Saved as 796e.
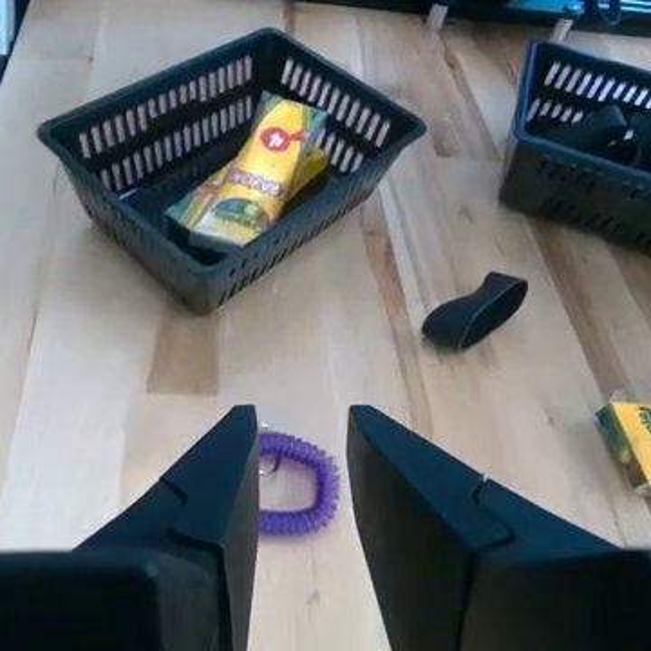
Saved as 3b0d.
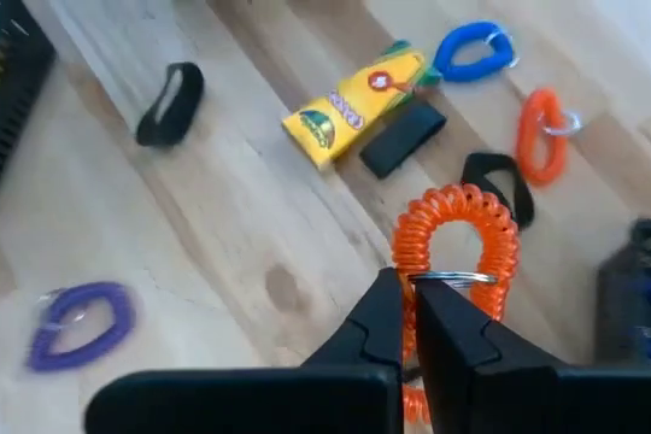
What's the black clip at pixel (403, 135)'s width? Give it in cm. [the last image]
2.2 cm
